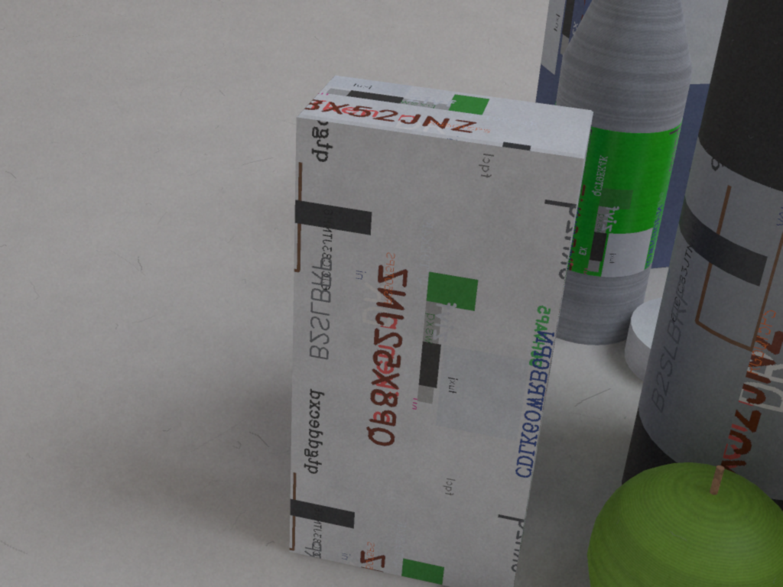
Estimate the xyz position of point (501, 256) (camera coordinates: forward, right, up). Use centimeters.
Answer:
(31.1, 3.3, 1.1)

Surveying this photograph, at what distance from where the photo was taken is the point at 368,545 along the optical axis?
14.95 inches

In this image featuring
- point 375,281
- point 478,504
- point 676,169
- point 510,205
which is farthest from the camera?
point 676,169

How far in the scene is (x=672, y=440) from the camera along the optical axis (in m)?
0.39

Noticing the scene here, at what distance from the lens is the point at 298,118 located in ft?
1.00

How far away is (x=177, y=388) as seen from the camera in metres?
0.48

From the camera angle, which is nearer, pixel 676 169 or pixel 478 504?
pixel 478 504

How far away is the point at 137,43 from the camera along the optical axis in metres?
0.92

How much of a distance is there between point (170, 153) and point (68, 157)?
2.64 inches

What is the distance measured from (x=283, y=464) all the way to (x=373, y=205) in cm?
16.2

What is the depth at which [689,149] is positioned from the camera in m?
0.57

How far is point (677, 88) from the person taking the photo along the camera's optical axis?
1.541 ft

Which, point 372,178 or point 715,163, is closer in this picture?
point 372,178

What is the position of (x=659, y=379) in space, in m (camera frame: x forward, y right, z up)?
(0.391, 0.100, -0.032)

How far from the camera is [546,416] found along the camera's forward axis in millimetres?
476

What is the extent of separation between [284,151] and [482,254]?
43.3cm

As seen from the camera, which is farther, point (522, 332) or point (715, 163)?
point (715, 163)

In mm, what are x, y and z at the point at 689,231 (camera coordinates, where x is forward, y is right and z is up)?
(363, 104, 21)

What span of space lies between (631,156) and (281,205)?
0.812 ft

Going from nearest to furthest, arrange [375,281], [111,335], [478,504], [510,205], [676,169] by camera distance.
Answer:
[510,205] < [375,281] < [478,504] < [111,335] < [676,169]

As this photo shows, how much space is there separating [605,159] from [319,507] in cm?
21.4

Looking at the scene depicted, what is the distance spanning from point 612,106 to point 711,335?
5.82 inches

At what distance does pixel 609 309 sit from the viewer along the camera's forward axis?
52.1 centimetres
